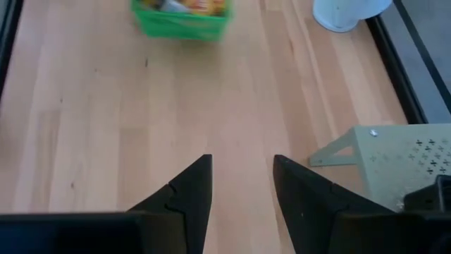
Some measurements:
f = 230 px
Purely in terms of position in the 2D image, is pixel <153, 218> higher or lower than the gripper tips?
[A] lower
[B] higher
[A]
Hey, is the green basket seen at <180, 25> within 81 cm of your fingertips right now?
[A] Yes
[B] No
[A]
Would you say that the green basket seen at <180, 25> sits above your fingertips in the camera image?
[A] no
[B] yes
[B]
